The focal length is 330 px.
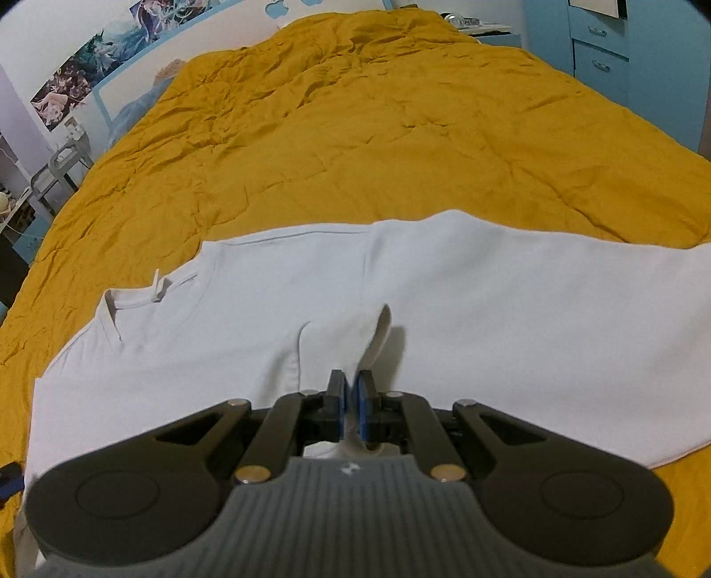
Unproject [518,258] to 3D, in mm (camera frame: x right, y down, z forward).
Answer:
(108, -27, 194)

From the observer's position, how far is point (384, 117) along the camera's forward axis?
0.417 m

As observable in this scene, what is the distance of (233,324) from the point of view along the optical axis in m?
0.250

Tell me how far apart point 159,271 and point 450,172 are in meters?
0.348

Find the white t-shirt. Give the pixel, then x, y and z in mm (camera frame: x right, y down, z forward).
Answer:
(276, 311), at (-56, 9, 242)

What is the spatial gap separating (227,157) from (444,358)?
525mm

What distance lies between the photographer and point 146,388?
0.784 ft

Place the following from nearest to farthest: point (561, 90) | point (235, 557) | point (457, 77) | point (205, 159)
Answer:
point (235, 557) < point (561, 90) < point (457, 77) < point (205, 159)

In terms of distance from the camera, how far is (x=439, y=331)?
0.608 feet

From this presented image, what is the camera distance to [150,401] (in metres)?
0.229

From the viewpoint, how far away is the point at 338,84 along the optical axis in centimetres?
60.6

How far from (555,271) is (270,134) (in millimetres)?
522

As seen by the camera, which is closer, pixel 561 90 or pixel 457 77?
pixel 561 90

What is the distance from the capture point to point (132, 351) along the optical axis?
0.275 metres

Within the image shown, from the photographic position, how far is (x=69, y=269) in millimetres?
540

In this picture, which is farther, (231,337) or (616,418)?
(231,337)

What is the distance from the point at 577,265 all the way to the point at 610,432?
10.8 cm

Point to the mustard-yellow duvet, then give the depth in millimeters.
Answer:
(356, 134), 405 millimeters

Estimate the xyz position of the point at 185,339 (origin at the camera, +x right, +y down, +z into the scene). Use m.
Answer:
(-0.142, 0.033, 0.259)
